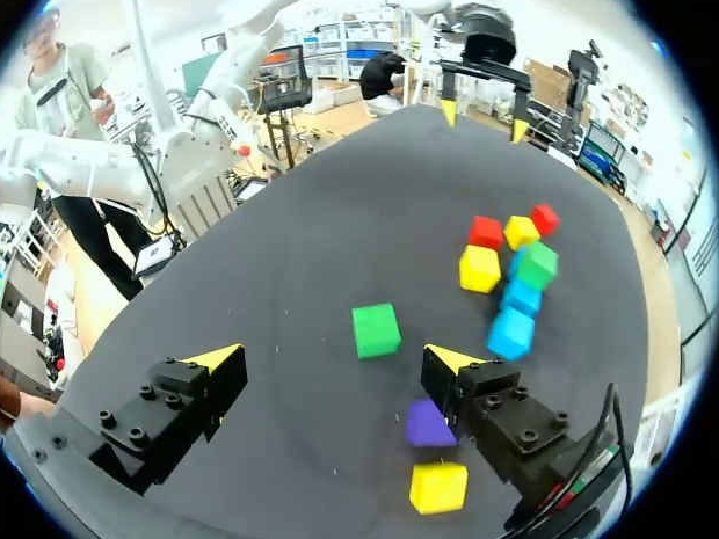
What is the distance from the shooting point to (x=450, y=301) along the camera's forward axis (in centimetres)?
21.6

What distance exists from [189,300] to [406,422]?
234 millimetres

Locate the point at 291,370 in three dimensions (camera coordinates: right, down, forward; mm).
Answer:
(-53, 81, 178)

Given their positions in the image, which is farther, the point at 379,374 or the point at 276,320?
the point at 276,320

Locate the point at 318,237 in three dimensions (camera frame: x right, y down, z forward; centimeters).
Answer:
(-4.5, -3.5, 26.3)

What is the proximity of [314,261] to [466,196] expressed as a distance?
0.228 meters

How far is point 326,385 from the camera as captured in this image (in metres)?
0.172

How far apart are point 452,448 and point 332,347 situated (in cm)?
13.0

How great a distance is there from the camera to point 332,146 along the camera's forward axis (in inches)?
15.44

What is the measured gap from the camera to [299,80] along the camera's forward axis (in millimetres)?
1416

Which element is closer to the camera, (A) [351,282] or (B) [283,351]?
(B) [283,351]

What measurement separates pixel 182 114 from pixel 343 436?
2.242ft

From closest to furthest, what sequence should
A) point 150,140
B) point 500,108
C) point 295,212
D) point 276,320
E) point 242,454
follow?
point 242,454 → point 276,320 → point 295,212 → point 150,140 → point 500,108

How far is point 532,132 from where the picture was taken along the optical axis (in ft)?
8.071

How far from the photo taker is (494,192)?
32.2 cm

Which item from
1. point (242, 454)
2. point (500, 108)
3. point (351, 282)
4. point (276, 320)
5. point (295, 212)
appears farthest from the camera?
point (500, 108)

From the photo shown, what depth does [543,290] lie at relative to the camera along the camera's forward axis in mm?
221

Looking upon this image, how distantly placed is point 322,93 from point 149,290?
3.170 metres

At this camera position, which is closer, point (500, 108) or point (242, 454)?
point (242, 454)

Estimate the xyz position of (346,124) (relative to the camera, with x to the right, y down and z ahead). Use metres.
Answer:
(-0.120, -1.530, 2.265)

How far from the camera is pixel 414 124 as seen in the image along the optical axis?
1.517 ft

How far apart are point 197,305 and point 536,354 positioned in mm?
338

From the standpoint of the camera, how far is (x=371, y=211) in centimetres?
28.7
